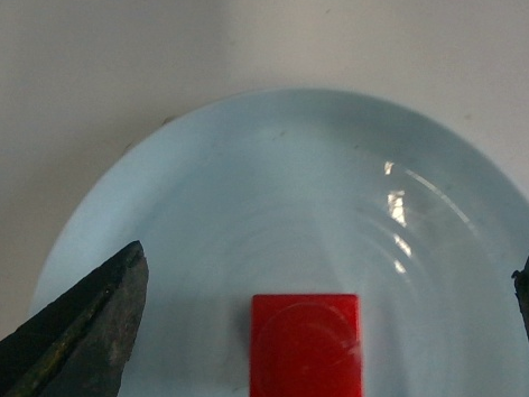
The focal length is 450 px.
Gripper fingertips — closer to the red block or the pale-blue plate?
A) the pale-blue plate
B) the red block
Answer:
B
